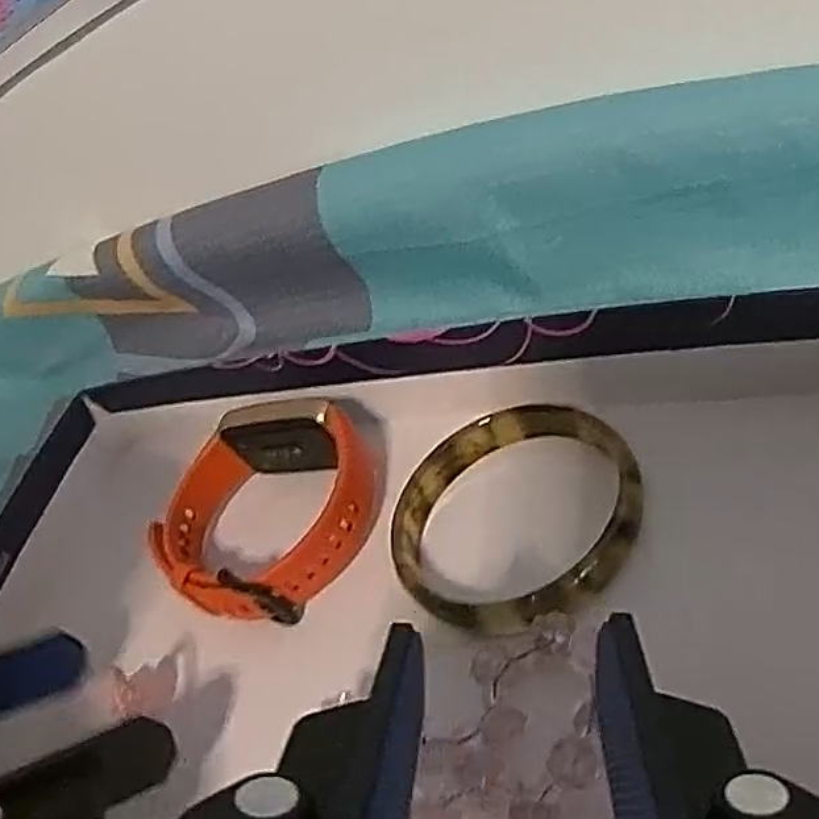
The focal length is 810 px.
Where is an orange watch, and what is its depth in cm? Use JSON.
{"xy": [291, 436], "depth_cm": 22.1}
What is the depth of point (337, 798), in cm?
8.0
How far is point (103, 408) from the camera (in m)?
0.281
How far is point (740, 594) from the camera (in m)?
0.158
